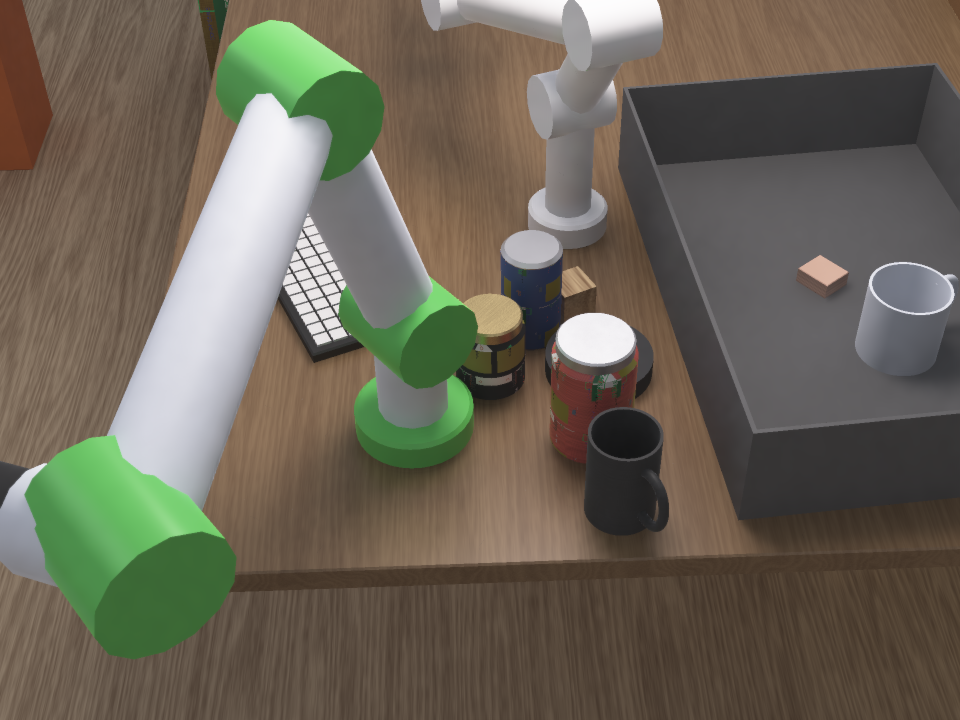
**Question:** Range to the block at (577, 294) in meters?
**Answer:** 1.49 metres.

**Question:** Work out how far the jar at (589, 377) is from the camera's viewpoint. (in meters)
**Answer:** 1.27 metres.

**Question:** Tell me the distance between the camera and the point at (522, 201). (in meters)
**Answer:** 1.69 metres.

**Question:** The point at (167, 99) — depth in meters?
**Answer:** 3.07 metres.

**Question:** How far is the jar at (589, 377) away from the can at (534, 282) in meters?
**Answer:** 0.18 metres.

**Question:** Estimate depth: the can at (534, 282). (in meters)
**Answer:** 1.41 metres.

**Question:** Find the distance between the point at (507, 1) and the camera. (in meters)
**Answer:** 1.46 metres.

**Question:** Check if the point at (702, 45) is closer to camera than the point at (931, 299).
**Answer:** No.

